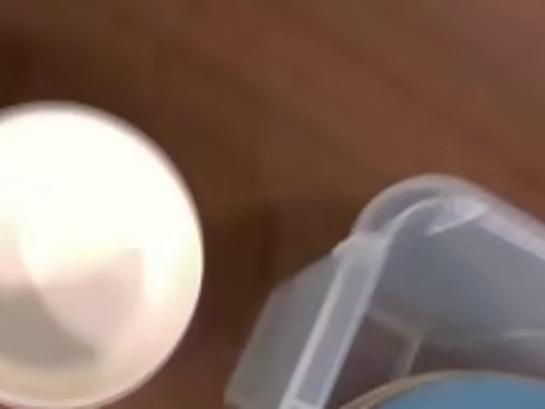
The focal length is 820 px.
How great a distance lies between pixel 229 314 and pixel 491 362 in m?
0.126

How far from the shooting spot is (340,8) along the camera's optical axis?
0.434 meters

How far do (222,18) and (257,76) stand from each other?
34 millimetres

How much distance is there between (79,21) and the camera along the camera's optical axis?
387mm

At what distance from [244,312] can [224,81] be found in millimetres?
113

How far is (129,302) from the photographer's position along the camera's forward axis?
14.34 inches

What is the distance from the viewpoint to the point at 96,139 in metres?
0.346

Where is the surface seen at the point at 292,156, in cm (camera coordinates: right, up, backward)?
(0.8, 2.3, -41.0)

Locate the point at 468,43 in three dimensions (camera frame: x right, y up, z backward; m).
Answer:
(0.100, 0.085, -0.454)

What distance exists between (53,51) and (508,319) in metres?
0.234

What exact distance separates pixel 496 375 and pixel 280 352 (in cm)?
8.7

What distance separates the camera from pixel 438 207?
0.277 m

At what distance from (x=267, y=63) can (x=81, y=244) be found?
13.1 centimetres

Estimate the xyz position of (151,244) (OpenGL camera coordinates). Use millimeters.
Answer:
(-54, -18, -359)

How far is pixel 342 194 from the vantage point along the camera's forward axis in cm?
41.5

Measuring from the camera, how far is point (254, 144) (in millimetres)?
405

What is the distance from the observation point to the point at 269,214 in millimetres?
401

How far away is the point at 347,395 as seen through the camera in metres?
0.392
